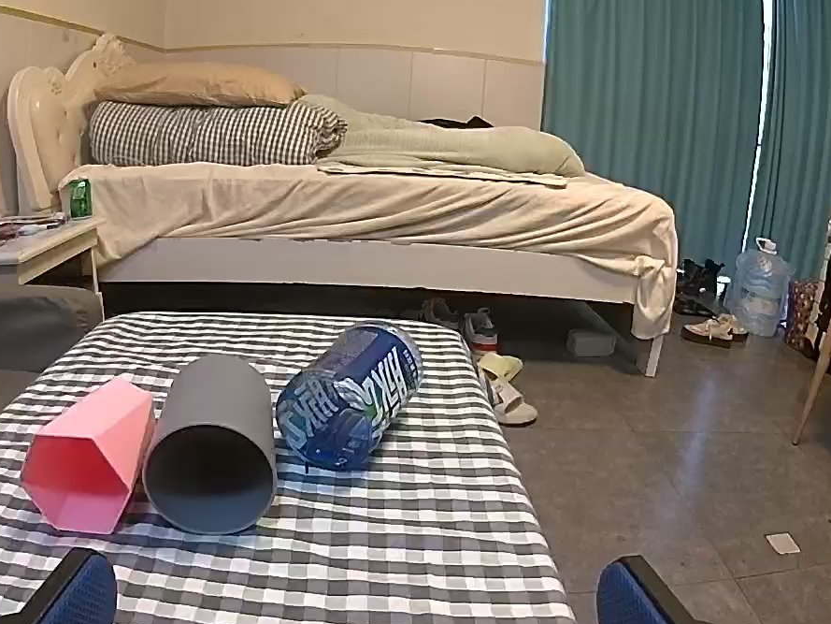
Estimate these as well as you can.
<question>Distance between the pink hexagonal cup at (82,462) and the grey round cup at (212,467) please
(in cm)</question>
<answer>8.1 centimeters</answer>
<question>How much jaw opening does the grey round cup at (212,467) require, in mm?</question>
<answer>65 millimeters</answer>
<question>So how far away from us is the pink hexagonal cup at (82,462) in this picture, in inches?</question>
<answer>10.9 inches</answer>
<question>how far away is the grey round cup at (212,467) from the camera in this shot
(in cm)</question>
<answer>33.2 centimeters</answer>
